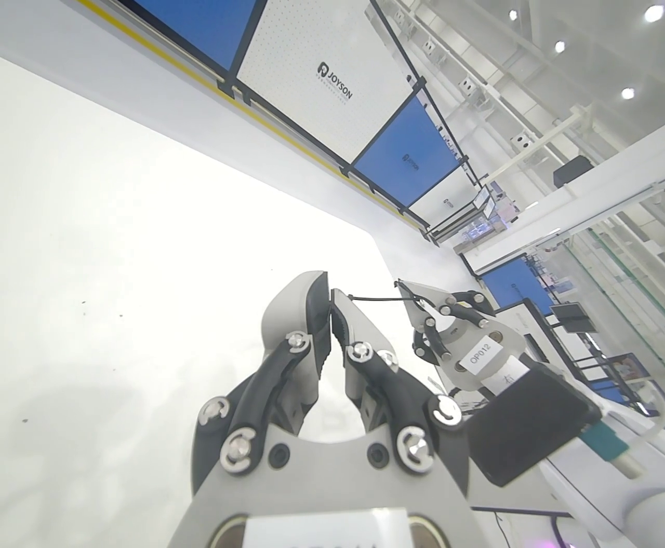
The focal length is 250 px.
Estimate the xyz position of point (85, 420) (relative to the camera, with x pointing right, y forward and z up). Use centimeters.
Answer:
(-19.0, 17.7, -10.0)

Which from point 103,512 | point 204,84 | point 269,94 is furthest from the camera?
point 269,94

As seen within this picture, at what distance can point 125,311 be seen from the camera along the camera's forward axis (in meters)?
0.228

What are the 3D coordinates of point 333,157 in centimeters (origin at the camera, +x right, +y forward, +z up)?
(3.6, 251.7, 145.0)

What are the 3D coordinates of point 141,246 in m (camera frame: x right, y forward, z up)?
(-0.218, 0.267, 0.051)

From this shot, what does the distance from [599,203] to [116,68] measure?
5109 mm

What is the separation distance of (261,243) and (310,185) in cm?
182.5

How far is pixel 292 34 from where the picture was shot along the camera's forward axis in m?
1.647

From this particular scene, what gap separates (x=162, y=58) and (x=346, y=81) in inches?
52.85

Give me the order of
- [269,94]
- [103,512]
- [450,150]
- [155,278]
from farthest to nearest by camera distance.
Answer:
[450,150] > [269,94] > [155,278] > [103,512]

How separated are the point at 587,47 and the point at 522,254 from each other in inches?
114.80

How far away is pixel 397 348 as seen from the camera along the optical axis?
0.520 m

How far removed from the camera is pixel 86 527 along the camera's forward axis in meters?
0.150

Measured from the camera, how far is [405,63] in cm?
193.1

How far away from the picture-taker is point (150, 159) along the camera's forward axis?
0.332 metres

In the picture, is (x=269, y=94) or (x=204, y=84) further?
(x=269, y=94)

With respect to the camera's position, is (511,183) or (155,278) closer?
(155,278)

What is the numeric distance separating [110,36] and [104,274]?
2131mm

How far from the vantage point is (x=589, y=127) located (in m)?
3.505

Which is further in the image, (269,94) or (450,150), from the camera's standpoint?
(450,150)

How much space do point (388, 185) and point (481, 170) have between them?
2743 mm

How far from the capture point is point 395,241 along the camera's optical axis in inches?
107.56

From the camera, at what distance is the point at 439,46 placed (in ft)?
13.591
